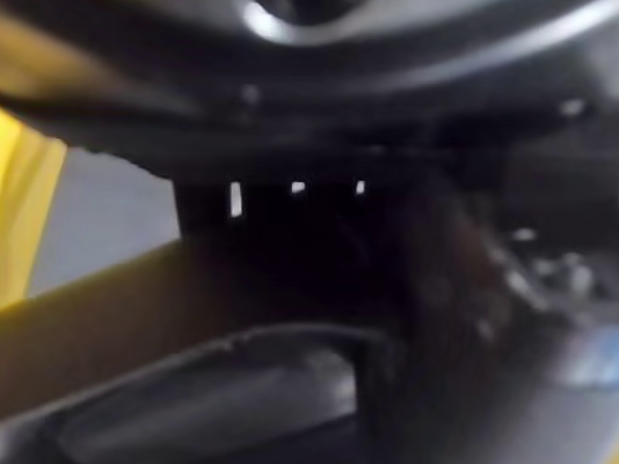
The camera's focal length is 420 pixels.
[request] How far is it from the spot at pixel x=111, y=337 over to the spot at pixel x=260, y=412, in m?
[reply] 0.059
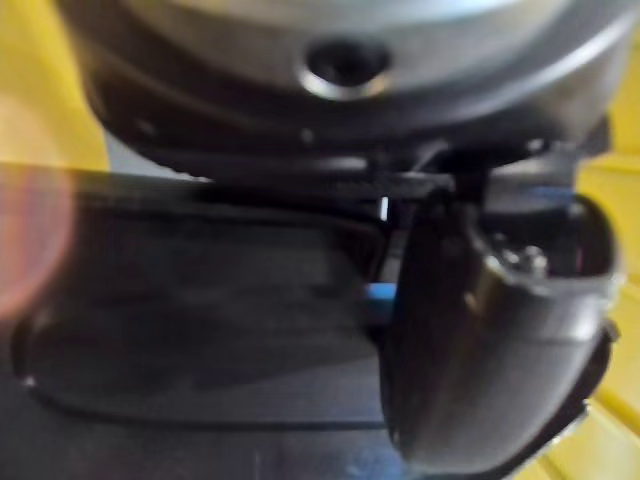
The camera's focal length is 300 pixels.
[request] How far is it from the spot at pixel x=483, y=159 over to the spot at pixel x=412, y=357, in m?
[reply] 0.039
